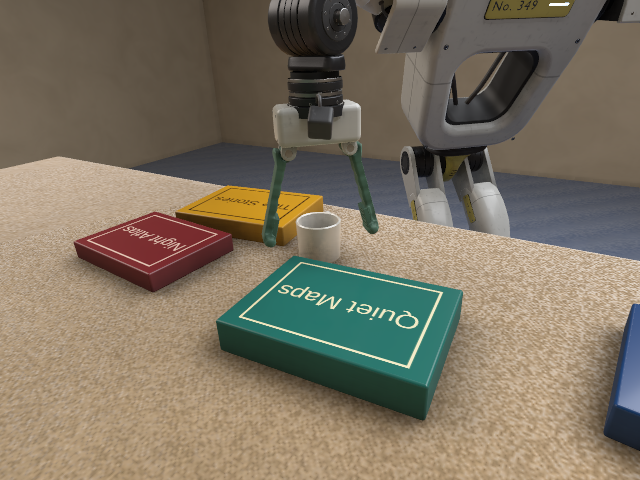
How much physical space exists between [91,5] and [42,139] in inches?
56.77

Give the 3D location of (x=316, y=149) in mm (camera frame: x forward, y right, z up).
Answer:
(5186, -44, 1134)

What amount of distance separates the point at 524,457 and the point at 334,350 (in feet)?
0.553

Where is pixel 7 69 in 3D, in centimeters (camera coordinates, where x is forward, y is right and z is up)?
(367.2, -277.3, 151.3)

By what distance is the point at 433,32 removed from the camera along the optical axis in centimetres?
93.4

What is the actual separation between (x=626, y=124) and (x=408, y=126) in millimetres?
1905

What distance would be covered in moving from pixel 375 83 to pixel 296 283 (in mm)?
4381

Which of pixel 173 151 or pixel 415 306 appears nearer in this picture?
pixel 415 306

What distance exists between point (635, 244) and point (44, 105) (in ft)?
16.436

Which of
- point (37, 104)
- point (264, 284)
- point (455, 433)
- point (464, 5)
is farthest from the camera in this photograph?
point (37, 104)

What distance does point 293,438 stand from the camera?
340 mm

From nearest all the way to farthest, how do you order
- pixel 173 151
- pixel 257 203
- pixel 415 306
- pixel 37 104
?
1. pixel 415 306
2. pixel 257 203
3. pixel 37 104
4. pixel 173 151

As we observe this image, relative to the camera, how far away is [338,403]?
1.219 ft

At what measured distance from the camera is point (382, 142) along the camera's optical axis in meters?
4.675

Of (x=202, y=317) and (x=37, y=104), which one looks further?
(x=37, y=104)

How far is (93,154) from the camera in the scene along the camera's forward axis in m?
4.465

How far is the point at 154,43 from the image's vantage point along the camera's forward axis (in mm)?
4812

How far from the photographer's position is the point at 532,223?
296.4cm

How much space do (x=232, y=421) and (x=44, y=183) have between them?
989mm

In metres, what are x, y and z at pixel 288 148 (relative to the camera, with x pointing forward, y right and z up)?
(0.487, -0.037, 0.108)

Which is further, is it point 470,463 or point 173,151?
point 173,151

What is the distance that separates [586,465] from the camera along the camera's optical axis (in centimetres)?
30.9

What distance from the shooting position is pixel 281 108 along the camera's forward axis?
1.517 ft
